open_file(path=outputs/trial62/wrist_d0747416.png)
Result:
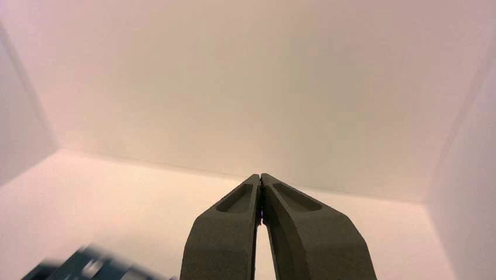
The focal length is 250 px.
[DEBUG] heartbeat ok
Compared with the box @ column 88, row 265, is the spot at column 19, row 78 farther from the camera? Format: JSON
{"result": true}
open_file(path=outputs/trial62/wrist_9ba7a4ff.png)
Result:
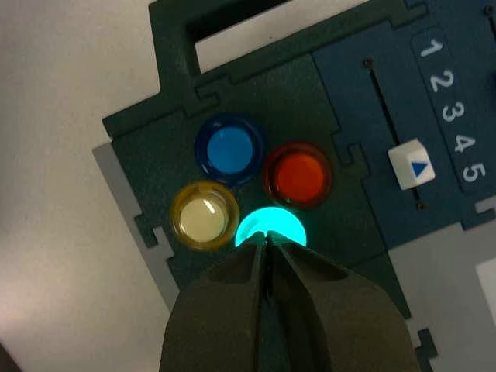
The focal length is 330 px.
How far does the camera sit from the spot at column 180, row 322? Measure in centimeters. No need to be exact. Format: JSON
{"result_cm": 7}
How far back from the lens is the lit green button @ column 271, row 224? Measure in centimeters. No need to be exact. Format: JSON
{"result_cm": 15}
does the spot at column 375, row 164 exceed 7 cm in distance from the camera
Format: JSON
{"result": true}
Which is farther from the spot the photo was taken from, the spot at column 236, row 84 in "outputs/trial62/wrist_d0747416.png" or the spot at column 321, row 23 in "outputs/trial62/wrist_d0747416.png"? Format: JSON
{"result": "spot at column 236, row 84 in \"outputs/trial62/wrist_d0747416.png\""}
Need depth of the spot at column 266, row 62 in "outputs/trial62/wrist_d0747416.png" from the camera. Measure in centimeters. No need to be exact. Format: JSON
{"result_cm": 53}
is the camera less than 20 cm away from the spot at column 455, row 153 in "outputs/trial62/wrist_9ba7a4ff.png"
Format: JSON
{"result": true}
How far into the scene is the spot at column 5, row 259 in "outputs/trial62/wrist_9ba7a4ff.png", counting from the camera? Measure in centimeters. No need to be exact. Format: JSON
{"result_cm": 25}
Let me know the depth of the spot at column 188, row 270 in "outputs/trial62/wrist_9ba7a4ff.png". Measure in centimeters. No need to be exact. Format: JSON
{"result_cm": 16}
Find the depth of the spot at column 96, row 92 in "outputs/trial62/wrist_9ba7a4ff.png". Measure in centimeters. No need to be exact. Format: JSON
{"result_cm": 23}
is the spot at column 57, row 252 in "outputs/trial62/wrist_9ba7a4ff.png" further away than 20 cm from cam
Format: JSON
{"result": true}
